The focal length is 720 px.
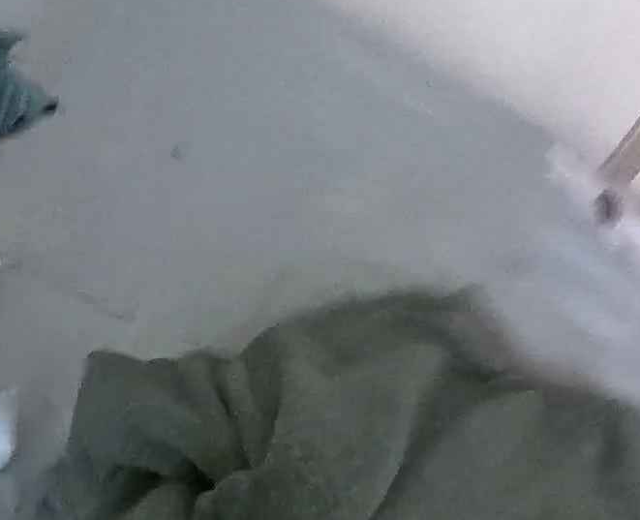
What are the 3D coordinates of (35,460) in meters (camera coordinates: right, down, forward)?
(-0.110, 0.075, 0.257)

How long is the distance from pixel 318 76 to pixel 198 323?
45.7 centimetres

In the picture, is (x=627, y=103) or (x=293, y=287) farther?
(x=627, y=103)

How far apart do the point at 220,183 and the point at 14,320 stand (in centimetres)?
20.6

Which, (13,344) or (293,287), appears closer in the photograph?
(13,344)

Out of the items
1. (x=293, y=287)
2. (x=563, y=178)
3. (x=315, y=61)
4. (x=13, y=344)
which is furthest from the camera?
(x=563, y=178)

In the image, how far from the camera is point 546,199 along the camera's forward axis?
830mm

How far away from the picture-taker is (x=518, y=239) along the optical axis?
2.216ft

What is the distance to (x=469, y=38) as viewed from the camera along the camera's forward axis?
140.2cm

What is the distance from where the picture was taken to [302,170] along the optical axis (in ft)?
1.827

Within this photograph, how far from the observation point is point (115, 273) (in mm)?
366

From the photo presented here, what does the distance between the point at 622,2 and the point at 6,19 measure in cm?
123.4

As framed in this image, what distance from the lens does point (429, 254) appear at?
1.808 feet

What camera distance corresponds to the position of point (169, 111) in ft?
1.751

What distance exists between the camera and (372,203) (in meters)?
0.571

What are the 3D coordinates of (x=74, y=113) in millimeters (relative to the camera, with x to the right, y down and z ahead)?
(-165, -105, 473)

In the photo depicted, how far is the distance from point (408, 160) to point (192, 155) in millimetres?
253
